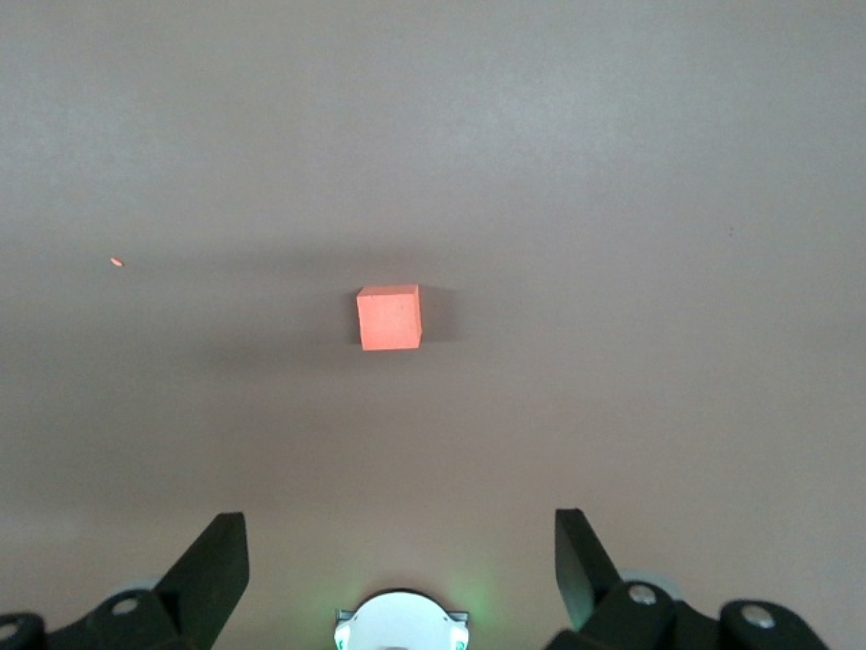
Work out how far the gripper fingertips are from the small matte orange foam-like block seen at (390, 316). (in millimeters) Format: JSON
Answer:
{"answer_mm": 397}
